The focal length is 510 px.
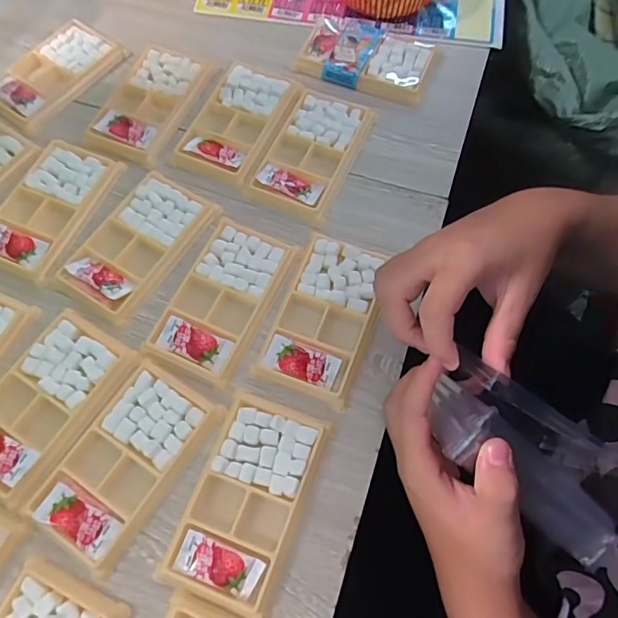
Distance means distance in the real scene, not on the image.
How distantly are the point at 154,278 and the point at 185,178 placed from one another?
112mm

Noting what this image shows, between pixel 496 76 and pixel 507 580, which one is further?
pixel 496 76

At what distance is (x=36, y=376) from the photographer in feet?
1.299

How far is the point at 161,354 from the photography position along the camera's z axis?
403 mm

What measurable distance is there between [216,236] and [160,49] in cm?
26.3

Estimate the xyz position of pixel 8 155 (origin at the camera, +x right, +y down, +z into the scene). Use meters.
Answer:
(-0.291, -0.149, 0.491)

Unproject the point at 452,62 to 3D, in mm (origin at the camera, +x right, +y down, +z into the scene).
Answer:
(148, -254, 523)

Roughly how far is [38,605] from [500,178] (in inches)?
27.49

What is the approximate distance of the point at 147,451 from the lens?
371 mm

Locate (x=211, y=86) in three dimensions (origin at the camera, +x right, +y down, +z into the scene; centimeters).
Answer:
(-10.5, -23.8, 54.1)

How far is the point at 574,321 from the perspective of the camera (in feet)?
1.837

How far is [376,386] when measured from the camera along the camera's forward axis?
39.5 cm

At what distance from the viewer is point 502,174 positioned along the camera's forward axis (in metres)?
0.710

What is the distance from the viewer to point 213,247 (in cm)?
44.0

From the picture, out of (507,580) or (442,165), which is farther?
(442,165)

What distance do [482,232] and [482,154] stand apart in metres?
0.458

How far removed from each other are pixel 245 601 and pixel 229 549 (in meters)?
0.034

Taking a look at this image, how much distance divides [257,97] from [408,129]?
0.155 metres

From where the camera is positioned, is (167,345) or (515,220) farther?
(167,345)

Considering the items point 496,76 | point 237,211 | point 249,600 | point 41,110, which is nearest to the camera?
point 249,600

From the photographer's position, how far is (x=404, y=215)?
0.457 meters

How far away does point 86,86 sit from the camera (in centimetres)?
53.6

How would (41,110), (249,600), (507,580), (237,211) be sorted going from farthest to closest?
1. (41,110)
2. (237,211)
3. (249,600)
4. (507,580)
